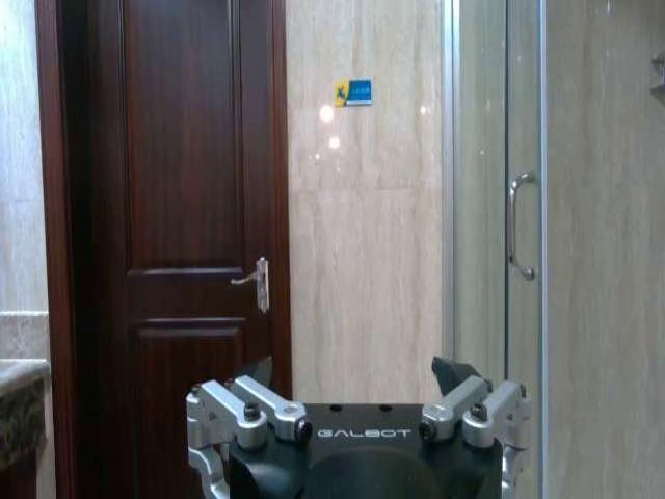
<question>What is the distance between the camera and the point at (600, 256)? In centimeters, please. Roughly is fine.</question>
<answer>107cm</answer>
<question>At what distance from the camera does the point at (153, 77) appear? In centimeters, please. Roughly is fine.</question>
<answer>121cm</answer>
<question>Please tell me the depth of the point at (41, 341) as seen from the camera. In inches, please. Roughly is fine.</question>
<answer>44in</answer>
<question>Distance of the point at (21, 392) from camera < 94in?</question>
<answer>yes</answer>
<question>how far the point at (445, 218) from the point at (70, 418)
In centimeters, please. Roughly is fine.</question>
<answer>133cm</answer>
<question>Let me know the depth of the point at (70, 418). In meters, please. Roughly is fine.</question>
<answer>1.12m</answer>
